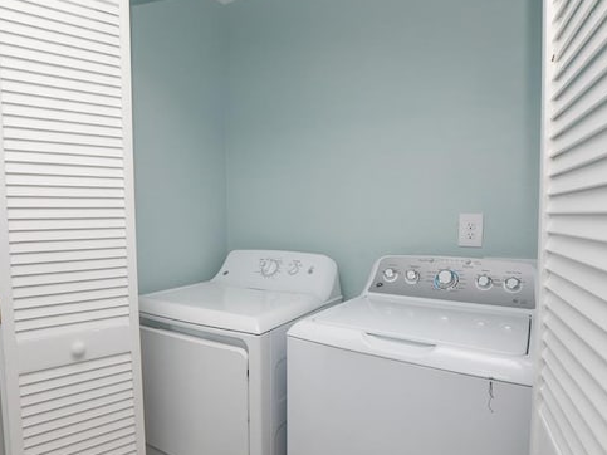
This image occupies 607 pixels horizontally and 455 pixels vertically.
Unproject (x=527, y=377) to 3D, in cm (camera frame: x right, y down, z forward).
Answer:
(53, 36, 99)

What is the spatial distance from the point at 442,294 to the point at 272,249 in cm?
95

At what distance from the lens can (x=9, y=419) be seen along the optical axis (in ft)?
3.69

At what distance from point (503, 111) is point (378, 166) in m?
0.54

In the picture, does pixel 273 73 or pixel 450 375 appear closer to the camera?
pixel 450 375

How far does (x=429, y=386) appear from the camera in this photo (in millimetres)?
1101

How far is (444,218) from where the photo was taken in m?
1.76

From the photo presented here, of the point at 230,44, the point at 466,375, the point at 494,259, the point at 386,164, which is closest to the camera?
the point at 466,375

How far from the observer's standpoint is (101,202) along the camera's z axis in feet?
4.20

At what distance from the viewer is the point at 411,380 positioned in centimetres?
112

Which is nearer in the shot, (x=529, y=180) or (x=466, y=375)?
(x=466, y=375)

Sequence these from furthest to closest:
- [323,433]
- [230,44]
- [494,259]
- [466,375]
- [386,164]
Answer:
[230,44], [386,164], [494,259], [323,433], [466,375]

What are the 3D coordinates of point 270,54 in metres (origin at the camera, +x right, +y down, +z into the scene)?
(-0.17, -0.91, 2.17)

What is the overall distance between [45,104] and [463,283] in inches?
58.9

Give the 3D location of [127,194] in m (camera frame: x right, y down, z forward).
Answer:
(-0.58, -0.11, 1.34)

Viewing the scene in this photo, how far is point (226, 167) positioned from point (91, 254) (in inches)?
47.1

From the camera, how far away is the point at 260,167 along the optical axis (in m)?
2.23

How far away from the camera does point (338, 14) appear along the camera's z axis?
197 centimetres

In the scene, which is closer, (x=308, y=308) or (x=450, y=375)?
(x=450, y=375)

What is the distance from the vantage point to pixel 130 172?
1344mm

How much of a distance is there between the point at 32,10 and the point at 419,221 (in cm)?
155

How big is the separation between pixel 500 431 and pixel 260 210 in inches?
60.8

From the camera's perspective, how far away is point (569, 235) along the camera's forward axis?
696 millimetres
